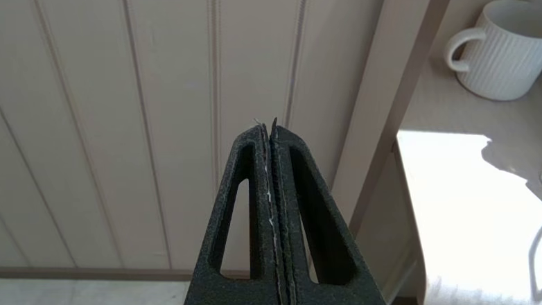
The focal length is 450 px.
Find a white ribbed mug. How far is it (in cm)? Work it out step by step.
Location: (515, 35)
Edge pixels: (473, 91), (528, 2)
Size in pixels = √((528 − 473)² + (91 − 2)²) = 105 px
Real size ≈ 11.9 cm
Depth = focal length × real size / size in pixels = 450 × 11.9 / 105 = 51.0 cm
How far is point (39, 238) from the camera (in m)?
1.002
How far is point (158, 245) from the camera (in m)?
1.017
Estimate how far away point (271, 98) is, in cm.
70.8
